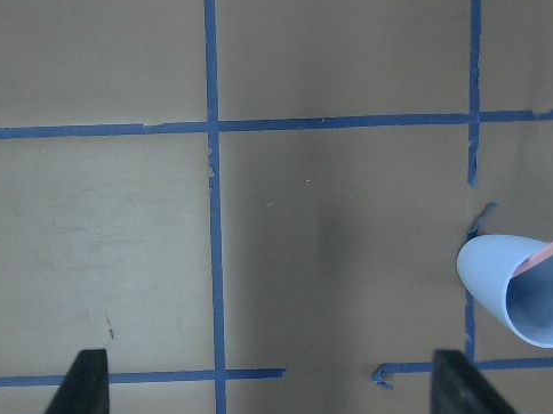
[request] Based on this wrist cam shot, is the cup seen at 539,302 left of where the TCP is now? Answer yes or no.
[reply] No
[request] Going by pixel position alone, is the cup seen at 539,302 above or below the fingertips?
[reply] Above
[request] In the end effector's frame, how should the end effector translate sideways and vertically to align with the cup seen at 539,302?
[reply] 0.254 m right and 0.086 m down
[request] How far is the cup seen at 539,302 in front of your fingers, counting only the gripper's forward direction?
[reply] 0.285 m
